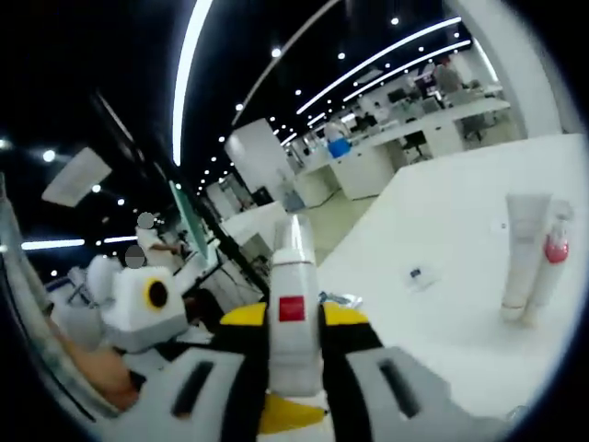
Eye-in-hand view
**distance camera point column 351, row 87
a. 6.6 m b. 9.4 m c. 4.6 m d. 13.6 m**
c

**I'd like the distance from the camera to point column 171, row 140.
a. 2.7 m b. 4.6 m**
a

**what depth is point column 328, row 228 at
a. 2.6 m b. 1.2 m**
a

**What's the z-distance of point column 355, row 289 from the camera?
a. 0.2 m b. 0.7 m c. 0.4 m**
c

**What is the distance between the camera and point column 391, row 249?
a. 0.4 m b. 0.6 m**
a

**please estimate depth for point column 268, row 226
a. 3.8 m b. 2.0 m**
b

**Can you tell if point column 292, row 373 is more than 0.2 m away from the camera?
a. No b. Yes**
a

**Please give distance of point column 355, row 289 from point column 292, row 373.
a. 0.6 m b. 0.3 m**
b

